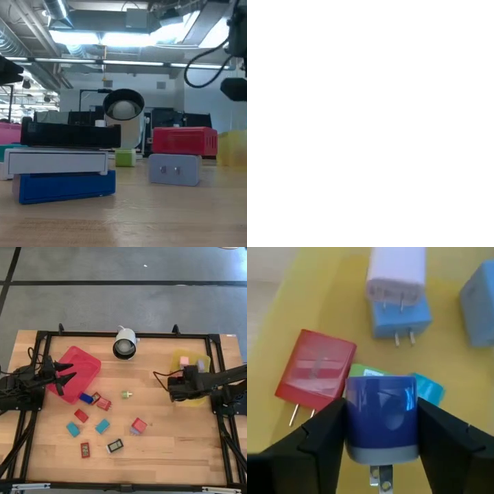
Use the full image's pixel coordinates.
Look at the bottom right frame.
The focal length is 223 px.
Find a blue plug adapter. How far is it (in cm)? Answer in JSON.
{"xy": [381, 414], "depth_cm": 8.5}
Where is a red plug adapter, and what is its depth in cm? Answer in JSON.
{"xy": [316, 374], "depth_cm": 15.8}
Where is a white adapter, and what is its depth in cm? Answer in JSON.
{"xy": [396, 271], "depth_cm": 15.2}
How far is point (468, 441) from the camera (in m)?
0.063
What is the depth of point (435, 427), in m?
0.077
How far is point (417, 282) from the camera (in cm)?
15.3
